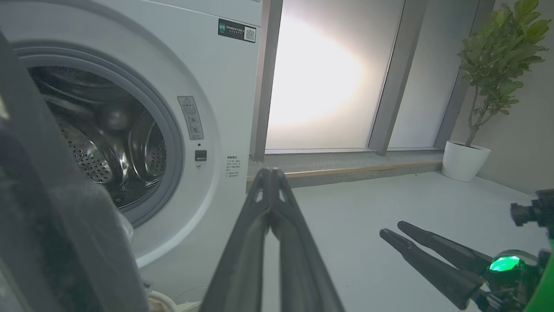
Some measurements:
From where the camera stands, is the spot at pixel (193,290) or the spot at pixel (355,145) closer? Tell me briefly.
The spot at pixel (193,290), it seems.
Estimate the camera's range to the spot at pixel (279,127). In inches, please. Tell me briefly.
Looks like 64.4 inches.
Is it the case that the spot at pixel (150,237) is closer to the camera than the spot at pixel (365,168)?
yes
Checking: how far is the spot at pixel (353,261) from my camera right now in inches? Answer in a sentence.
Its depth is about 34.4 inches.
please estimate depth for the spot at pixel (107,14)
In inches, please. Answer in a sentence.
It's about 11.4 inches away.
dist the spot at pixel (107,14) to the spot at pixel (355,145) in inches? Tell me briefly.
76.8 inches or so.
